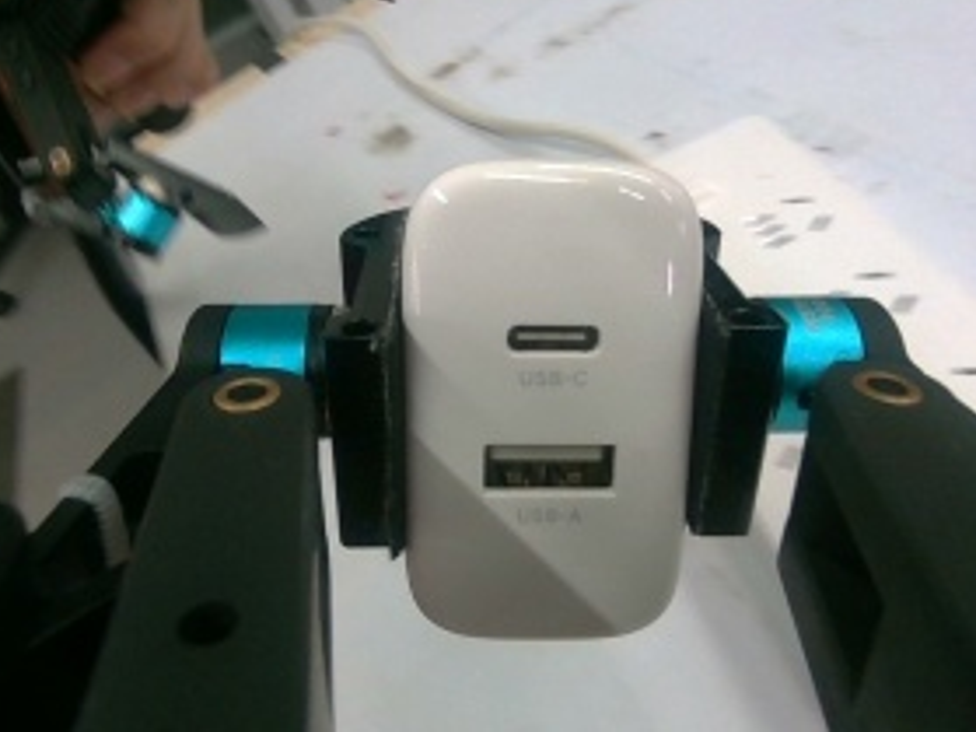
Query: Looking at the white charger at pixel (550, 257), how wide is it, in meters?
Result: 0.034 m
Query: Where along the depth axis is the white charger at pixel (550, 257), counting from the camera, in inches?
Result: 3.5 in
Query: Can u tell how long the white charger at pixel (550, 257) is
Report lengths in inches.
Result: 2.3 in
